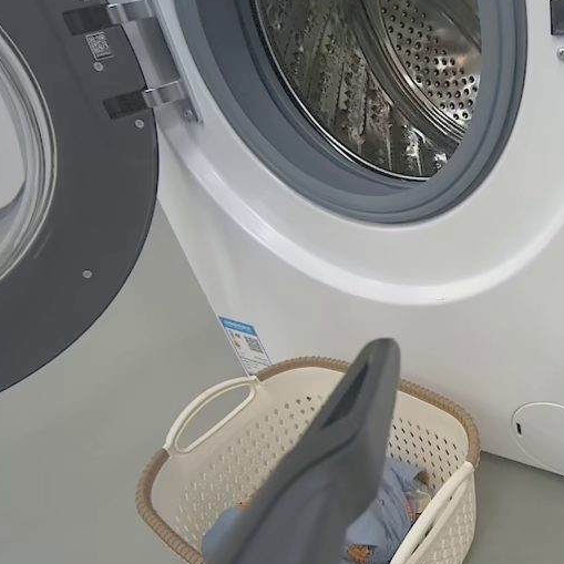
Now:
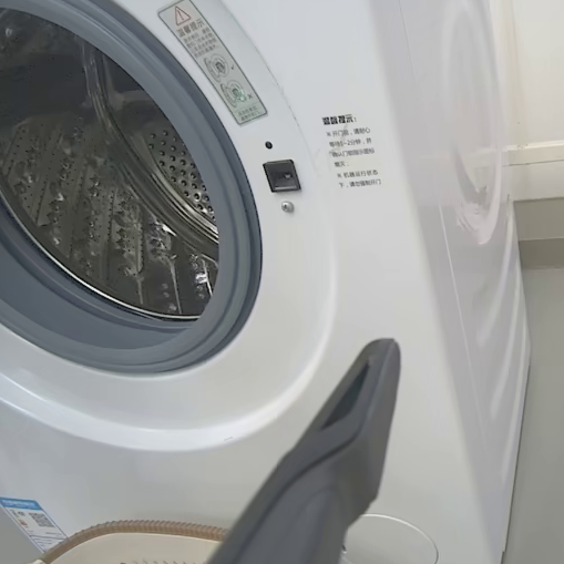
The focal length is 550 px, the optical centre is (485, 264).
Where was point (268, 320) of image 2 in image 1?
[505, 185]
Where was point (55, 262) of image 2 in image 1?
[299, 105]
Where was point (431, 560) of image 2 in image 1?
out of view
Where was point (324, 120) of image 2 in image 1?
out of view
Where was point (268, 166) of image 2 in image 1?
[555, 3]
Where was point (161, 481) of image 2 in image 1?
[367, 328]
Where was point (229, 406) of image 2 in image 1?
[446, 267]
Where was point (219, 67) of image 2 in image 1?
out of view
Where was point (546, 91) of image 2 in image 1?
out of view
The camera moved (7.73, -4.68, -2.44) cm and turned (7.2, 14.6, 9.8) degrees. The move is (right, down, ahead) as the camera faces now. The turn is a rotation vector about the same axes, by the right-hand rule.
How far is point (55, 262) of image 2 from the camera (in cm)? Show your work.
In image 1: (299, 105)
Lens distortion: too large to triangulate
Estimated depth ≈ 53.5 cm
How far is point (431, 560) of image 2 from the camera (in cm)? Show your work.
In image 1: out of view, so can't triangulate
Estimated depth ≈ 52.7 cm
